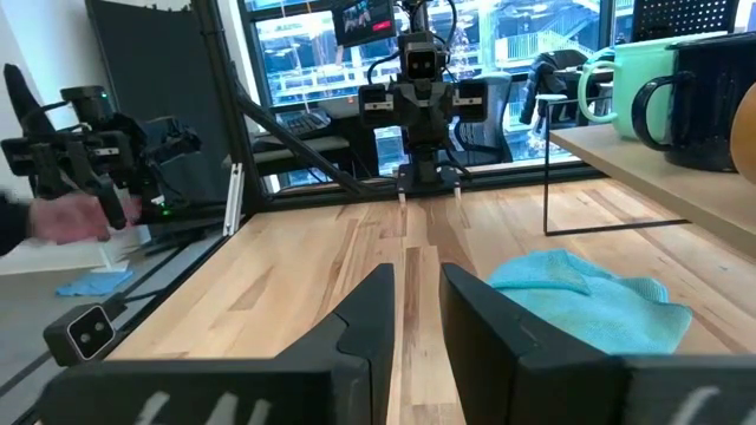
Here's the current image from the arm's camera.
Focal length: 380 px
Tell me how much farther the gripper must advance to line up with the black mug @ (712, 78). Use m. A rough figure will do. about 0.20 m
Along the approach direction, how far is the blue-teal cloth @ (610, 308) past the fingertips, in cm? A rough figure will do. about 18 cm
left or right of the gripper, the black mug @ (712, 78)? right
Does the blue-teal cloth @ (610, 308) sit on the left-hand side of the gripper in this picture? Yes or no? no
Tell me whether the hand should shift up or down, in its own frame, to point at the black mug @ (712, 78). up
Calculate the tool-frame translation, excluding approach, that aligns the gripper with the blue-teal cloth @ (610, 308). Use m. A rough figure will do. right: 0.18 m and down: 0.13 m
